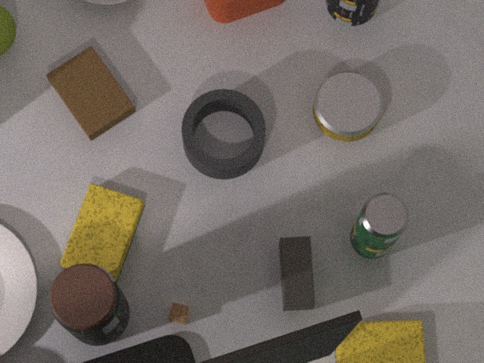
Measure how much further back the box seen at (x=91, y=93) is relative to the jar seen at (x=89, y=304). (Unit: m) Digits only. 0.2
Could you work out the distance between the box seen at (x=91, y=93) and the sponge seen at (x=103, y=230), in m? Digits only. 0.2
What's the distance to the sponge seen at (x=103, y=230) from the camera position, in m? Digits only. 1.4
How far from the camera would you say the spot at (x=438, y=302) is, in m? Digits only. 1.4
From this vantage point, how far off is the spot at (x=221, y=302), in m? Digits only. 1.4
